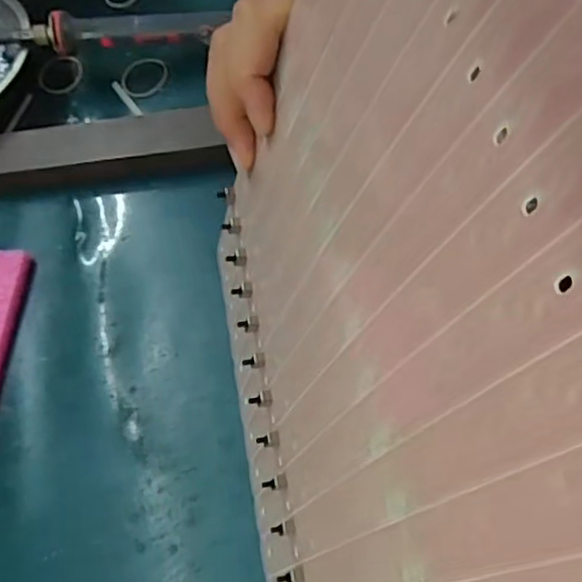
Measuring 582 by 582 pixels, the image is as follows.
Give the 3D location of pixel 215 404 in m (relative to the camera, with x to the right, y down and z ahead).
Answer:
(-0.039, 0.059, 0.336)

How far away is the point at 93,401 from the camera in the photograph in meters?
0.349

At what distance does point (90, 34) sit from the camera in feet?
1.393

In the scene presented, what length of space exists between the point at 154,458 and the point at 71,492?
45 millimetres

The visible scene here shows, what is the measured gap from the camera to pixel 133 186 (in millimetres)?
414

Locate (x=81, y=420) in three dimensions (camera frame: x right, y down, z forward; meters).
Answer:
(-0.111, 0.068, 0.346)

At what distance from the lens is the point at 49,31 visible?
1.381 ft

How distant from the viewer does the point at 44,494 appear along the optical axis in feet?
1.089

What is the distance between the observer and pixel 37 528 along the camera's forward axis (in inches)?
12.80

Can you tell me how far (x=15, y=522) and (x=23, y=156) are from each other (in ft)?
0.710

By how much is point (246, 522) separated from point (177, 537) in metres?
0.035

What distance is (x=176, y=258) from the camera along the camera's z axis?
1.243 ft

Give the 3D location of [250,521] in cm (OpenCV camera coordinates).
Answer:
(-1.9, 10.9, 30.8)

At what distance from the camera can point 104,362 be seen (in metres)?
0.359

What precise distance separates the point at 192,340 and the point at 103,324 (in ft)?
0.178

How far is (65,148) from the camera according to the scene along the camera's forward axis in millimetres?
403

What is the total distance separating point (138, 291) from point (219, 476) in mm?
118
